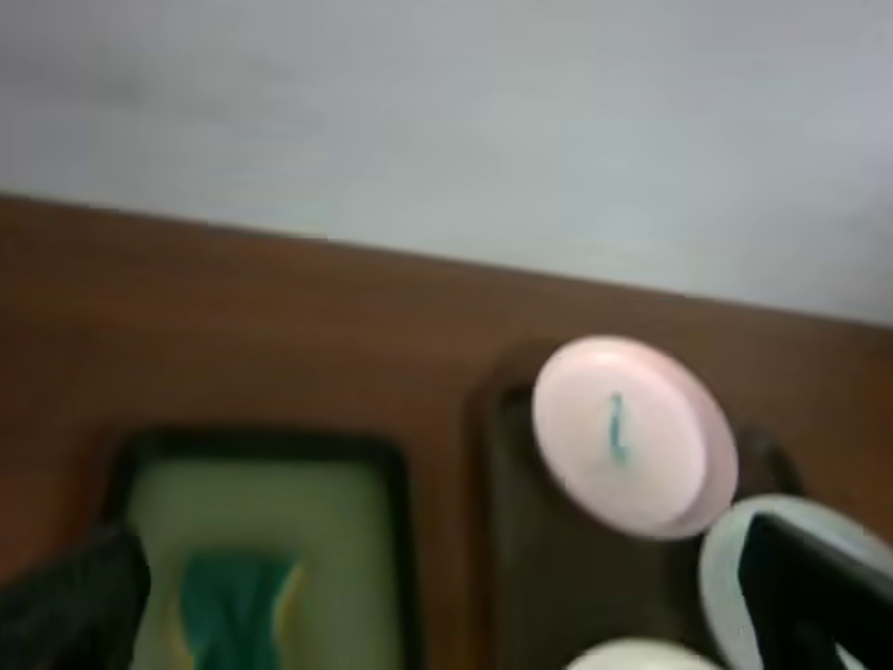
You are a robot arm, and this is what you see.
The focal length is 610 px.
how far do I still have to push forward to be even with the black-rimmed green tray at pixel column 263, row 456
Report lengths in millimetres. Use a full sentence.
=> Measured along the approach axis, the fingertips are short of the black-rimmed green tray at pixel column 263, row 456 by 282 mm.
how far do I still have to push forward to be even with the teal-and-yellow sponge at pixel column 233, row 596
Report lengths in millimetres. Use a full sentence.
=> Measured along the approach axis, the fingertips are short of the teal-and-yellow sponge at pixel column 233, row 596 by 174 mm.
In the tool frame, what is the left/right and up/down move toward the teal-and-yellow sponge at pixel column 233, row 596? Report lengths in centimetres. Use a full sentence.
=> The gripper should go 12.3 cm to the left and 21.4 cm down.
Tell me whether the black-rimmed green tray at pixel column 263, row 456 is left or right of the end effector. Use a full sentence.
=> The black-rimmed green tray at pixel column 263, row 456 lies to the gripper's left.
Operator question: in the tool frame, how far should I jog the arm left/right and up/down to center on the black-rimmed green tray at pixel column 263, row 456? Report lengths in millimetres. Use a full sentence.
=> Move the gripper 133 mm to the left and 197 mm down.
